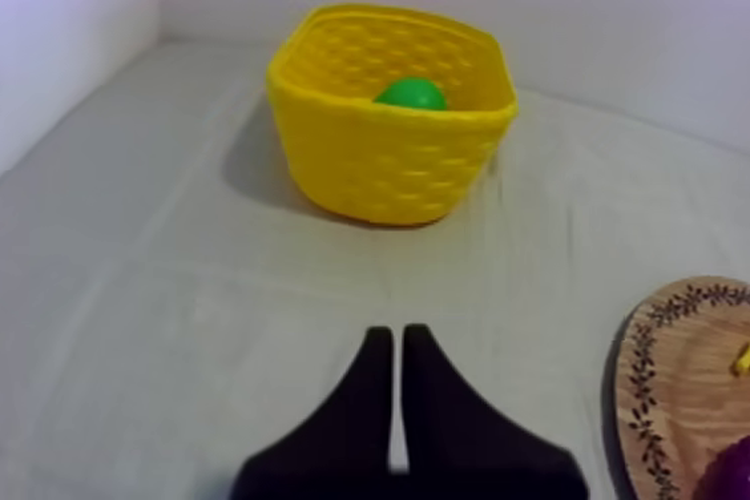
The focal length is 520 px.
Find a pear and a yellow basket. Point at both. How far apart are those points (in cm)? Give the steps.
Pear: pixel (410, 95), depth ≈ 47.7 cm
Yellow basket: pixel (383, 166), depth ≈ 37.4 cm
Offset in the image plane ≈ 9.2 cm
Depth offset = 47.7 - 37.4 = 10.3 cm
Total distance = √(offset in the image plane² + depth offset²) = √(9.2² + 10.3²) = 13.8 cm
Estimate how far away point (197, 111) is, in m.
0.551
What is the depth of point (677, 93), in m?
0.620
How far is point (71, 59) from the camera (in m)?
0.501
